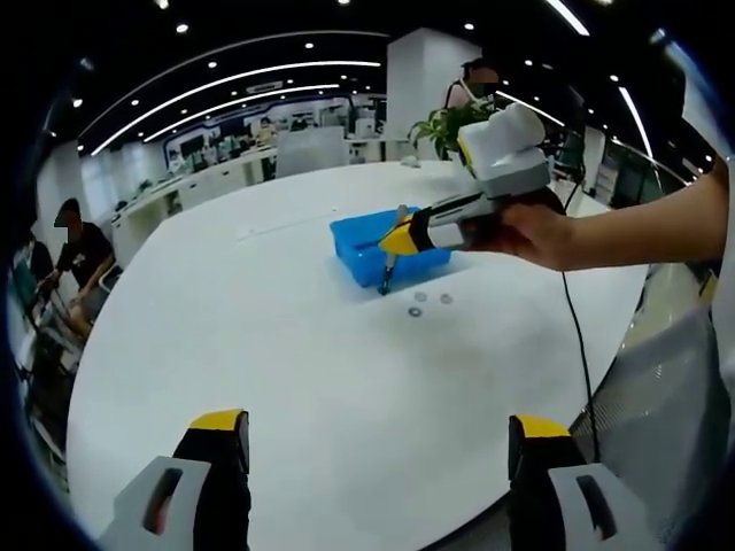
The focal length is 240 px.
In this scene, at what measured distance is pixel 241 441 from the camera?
0.237 feet

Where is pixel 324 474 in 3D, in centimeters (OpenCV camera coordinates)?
(-4.5, 14.5, 15.4)

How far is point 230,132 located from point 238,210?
4.513 m

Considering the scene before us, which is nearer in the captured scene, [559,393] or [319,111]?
[559,393]

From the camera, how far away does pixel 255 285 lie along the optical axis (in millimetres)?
339

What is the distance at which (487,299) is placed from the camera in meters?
0.310

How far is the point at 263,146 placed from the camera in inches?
140.75

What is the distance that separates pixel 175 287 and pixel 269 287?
22.8 centimetres

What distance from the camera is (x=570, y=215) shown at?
18.20 inches

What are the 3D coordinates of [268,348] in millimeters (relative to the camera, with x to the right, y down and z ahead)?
(-127, 60, 251)

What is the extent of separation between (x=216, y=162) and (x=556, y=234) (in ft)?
16.739

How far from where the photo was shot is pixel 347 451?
6.73 inches

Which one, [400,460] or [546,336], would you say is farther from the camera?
[546,336]

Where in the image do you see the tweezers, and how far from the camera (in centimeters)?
[387, 274], 30.2 centimeters

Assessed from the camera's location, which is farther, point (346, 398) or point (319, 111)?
point (319, 111)

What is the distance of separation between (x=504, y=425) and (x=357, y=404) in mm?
139

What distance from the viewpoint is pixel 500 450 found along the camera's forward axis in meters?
0.162

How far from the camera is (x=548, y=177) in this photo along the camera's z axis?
0.148 meters
